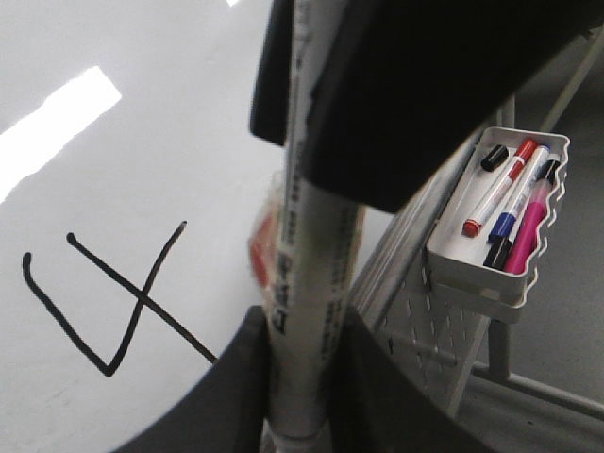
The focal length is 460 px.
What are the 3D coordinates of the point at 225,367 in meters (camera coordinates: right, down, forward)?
(-0.014, 0.029, 0.084)

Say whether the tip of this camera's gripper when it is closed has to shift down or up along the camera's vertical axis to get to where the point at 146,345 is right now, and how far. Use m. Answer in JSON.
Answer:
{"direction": "down", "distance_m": 0.020}

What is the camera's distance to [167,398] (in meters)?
0.176

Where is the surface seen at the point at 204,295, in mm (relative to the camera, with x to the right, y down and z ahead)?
(-41, 37, 197)

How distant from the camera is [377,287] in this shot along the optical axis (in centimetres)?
22.8

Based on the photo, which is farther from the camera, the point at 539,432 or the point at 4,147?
the point at 539,432

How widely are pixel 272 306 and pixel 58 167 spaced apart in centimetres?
14.3

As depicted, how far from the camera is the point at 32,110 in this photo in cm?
19.7

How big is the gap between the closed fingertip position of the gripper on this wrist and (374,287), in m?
0.117

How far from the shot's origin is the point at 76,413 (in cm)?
16.3

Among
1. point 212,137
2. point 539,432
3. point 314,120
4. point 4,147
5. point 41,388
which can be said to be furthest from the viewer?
point 539,432

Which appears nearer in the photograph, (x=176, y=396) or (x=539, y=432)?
(x=176, y=396)

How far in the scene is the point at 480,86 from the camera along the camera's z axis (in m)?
0.068

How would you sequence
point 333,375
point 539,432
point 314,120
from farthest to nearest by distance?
point 539,432
point 333,375
point 314,120

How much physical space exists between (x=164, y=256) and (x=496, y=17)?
16.5 cm

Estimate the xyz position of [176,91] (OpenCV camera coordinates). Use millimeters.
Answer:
(-62, -57, 229)

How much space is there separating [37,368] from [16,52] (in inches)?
5.27

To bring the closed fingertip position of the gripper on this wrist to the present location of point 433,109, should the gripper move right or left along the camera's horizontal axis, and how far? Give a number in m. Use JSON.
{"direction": "right", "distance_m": 0.019}

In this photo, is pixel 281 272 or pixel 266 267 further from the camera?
pixel 266 267

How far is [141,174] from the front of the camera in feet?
0.676

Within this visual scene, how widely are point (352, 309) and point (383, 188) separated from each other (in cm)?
4.8

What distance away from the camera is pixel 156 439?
2.48 inches

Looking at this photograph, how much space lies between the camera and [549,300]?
127.4 cm

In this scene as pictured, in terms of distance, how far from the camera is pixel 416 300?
0.447 metres

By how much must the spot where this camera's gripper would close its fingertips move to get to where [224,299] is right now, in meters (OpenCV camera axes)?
(-0.033, 0.006, 0.083)

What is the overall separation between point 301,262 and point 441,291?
0.414m

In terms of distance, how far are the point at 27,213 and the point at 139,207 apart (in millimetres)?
41
